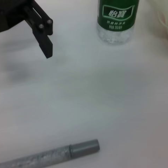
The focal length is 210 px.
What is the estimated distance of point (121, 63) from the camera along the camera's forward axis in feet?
1.047

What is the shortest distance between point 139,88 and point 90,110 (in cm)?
7.6

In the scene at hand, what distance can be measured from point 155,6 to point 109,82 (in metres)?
0.134

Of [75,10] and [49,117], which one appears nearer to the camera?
[49,117]

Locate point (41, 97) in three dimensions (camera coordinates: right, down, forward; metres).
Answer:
(-0.057, 0.019, 0.284)

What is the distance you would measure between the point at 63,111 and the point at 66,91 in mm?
30

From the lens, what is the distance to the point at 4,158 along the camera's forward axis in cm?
23.6

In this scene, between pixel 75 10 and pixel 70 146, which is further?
pixel 75 10

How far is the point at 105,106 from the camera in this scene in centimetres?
27.5

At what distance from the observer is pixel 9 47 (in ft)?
1.123

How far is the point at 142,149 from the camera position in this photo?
24.1 cm

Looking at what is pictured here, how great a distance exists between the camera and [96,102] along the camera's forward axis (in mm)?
279

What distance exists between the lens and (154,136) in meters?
0.250

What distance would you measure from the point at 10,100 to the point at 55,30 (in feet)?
0.496

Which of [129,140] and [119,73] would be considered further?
[119,73]

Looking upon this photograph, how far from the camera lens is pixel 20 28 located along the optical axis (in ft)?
1.219

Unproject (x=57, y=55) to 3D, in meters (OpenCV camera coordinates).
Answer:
(-0.042, -0.045, 0.331)
